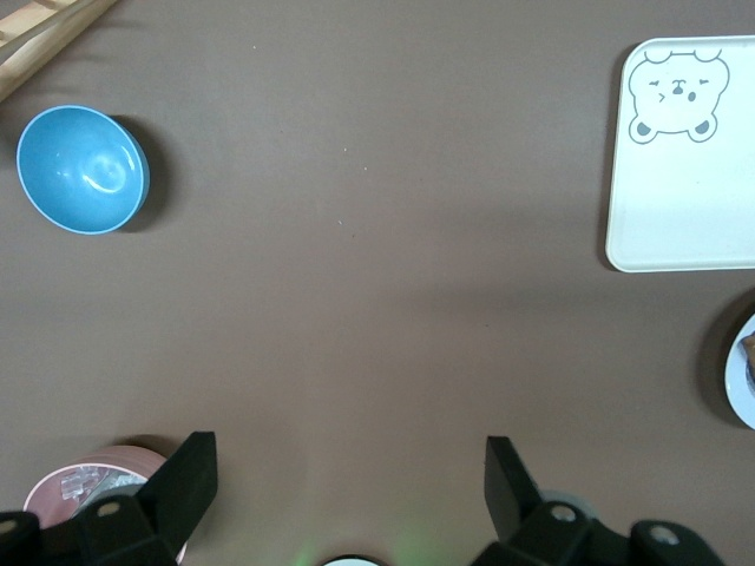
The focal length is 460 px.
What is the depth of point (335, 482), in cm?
64.8
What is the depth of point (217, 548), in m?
0.67
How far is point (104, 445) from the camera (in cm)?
62.9
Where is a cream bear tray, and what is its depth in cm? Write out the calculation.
Pixel: (682, 191)
Edge pixels: (680, 39), (680, 269)
Size in pixels = 269 − 39 = 230 px
Real size ≈ 26.8 cm
Depth = focal length × real size ÷ size in pixels = 460 × 26.8 ÷ 230 = 53.6 cm
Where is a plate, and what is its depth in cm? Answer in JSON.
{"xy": [737, 359], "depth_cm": 57.9}
